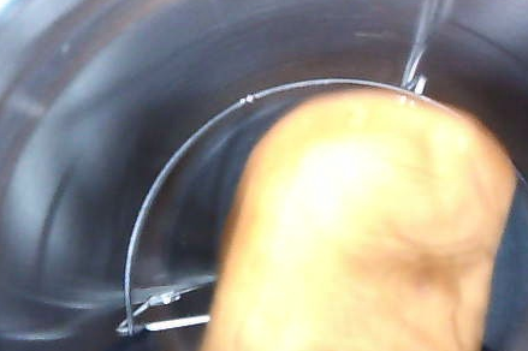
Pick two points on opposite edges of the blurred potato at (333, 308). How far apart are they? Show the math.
Physical size ≈ 4.7 cm
Opposite edges: (219, 277), (480, 348)
Size in the image = √((480 − 219)² + (348 − 277)²) = 270 px
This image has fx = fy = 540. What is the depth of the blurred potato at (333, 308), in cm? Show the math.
Depth = focal length × physical size / size in the image = 540 × 4.7 / 270 = 9.4 cm
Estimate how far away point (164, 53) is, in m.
0.144
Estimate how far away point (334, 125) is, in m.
0.094
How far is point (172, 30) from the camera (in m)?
0.141
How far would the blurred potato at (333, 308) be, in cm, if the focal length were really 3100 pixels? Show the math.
Depth = focal length × physical size / size in the image = 3100 × 4.7 / 270 = 54.0 cm
